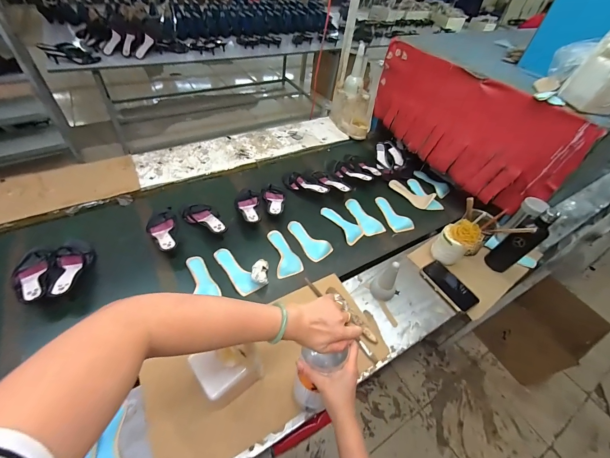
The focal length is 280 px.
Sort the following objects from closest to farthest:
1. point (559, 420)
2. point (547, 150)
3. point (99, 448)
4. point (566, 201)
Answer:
1. point (99, 448)
2. point (547, 150)
3. point (566, 201)
4. point (559, 420)

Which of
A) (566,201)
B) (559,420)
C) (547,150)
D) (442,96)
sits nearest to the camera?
(547,150)

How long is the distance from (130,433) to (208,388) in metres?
0.19

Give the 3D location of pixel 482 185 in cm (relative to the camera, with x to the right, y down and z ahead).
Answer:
(62.7, -15.5, 97.6)

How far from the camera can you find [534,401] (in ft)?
4.41

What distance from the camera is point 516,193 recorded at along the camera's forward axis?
2.993 feet

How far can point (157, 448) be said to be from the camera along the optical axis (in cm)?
51.3

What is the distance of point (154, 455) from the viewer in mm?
506

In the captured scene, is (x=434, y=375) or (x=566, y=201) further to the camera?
(x=434, y=375)

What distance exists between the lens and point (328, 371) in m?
0.48

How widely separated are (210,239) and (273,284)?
0.822ft

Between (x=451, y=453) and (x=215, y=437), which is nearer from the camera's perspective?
(x=215, y=437)

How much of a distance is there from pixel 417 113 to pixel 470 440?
142.3 centimetres

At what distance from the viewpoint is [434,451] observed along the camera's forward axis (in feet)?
3.85

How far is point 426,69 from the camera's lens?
1.06m

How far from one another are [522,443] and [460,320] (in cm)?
54.2

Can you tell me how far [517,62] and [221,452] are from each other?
57.62 inches

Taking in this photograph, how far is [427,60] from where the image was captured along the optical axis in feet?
3.45

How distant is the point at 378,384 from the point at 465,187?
0.99 meters

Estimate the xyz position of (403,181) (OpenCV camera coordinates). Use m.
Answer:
(0.417, -0.202, 1.168)

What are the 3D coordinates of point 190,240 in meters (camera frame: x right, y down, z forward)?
(-0.351, 0.035, 0.846)

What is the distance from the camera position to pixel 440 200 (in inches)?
42.95
